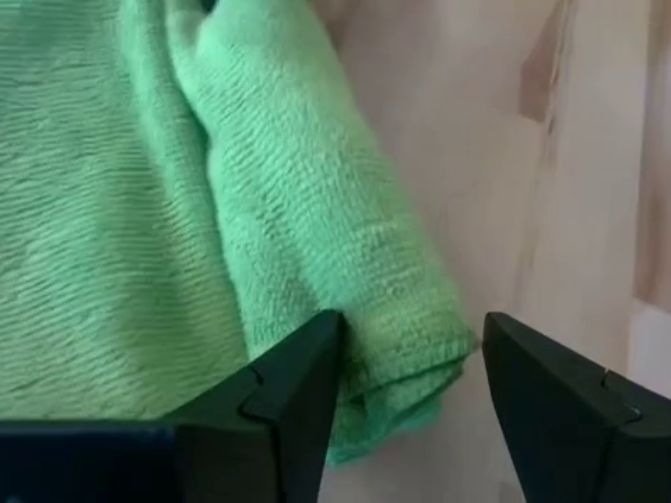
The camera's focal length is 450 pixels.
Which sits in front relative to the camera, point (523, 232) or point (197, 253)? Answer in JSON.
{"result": "point (197, 253)"}
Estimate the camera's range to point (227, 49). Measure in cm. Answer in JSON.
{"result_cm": 12.9}
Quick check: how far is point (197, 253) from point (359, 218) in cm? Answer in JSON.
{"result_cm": 5.1}
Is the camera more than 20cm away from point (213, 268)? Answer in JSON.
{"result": false}
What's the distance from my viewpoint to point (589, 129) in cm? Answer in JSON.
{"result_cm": 17.4}
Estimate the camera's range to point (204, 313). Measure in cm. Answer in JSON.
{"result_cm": 12.7}
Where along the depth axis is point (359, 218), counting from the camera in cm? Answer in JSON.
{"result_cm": 10.7}
